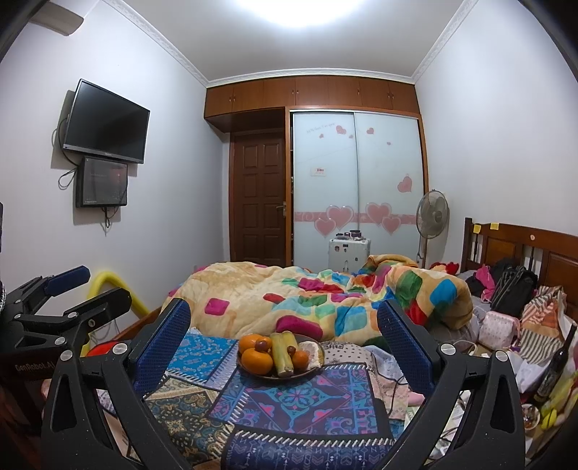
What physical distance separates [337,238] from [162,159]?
5.736 feet

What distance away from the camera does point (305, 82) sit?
6.852ft

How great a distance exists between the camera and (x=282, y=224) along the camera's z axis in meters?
2.95

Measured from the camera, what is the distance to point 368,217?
7.213 feet

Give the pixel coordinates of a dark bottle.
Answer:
(558, 365)

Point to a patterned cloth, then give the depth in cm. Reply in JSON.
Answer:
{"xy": [289, 409], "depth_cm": 30.1}

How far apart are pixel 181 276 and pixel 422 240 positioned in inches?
96.05

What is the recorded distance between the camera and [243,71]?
6.768 ft

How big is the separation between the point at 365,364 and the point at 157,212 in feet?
6.13

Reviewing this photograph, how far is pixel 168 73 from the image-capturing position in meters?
1.49

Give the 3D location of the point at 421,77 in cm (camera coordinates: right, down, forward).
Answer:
(156.1, -182.5, 163.9)

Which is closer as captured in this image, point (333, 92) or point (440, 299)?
point (440, 299)

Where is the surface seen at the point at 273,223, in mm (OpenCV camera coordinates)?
(-125, -217, 2976)

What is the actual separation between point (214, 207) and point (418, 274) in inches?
102.22

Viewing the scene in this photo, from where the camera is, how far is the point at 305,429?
0.825 feet

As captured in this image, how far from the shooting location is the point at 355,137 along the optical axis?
6.993 feet

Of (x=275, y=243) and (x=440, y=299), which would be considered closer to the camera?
(x=440, y=299)

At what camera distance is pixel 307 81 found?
2084 mm

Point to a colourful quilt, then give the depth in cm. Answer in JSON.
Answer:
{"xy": [325, 297], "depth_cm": 91.6}

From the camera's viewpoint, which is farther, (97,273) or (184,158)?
(184,158)
